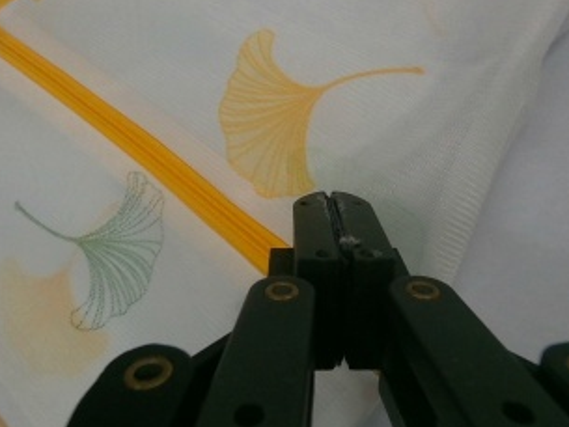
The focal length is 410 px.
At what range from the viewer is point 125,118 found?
0.507ft

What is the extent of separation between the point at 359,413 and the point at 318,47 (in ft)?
0.36

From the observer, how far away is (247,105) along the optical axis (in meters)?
0.14

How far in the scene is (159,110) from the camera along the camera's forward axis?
0.15 m

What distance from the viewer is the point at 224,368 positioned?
0.182 feet

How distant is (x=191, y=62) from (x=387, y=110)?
8.0cm

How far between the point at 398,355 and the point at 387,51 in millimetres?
97

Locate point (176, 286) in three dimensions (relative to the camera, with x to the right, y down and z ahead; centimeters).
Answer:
(-3.5, 2.3, 13.2)

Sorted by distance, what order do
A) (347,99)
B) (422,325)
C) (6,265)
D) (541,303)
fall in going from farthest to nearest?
1. (6,265)
2. (347,99)
3. (541,303)
4. (422,325)

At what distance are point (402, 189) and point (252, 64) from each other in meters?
0.07

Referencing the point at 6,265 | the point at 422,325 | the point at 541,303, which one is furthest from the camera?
the point at 6,265

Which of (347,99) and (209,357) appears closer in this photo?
(209,357)

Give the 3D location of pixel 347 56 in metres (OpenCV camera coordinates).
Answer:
(0.021, -0.051, 0.132)

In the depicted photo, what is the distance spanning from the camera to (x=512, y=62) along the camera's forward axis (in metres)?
0.12

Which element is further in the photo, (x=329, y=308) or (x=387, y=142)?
(x=387, y=142)

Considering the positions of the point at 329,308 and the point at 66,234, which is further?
the point at 66,234

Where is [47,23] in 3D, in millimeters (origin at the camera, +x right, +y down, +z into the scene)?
(-103, -83, 180)

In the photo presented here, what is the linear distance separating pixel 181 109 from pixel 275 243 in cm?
6.3

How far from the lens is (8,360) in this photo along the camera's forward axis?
0.15 meters

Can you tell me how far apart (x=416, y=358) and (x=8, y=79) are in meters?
0.20

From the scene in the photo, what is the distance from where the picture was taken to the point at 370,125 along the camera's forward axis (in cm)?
11.0

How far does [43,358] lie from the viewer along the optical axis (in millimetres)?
143

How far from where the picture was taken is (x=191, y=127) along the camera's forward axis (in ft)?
0.47
